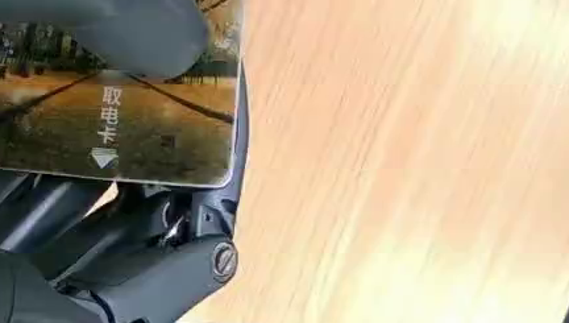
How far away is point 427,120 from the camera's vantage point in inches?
13.34

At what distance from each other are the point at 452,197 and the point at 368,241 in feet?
0.235

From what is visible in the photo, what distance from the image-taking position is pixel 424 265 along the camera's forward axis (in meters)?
0.380

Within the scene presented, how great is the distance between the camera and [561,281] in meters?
0.492

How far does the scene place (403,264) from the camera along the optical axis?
365 millimetres

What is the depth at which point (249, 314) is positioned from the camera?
0.975 ft

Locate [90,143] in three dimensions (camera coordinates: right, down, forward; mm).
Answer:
(-44, -4, 123)

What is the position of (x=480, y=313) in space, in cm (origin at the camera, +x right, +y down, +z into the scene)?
(13.6, 10.7, 43.7)

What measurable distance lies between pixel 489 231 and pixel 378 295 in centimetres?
10.3

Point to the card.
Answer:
(163, 127)

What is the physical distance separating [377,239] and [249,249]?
3.61 inches

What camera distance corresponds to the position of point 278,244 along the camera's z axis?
29.4 cm

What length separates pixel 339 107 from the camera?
293 millimetres

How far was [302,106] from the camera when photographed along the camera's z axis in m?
0.278

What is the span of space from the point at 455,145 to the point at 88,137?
279 millimetres
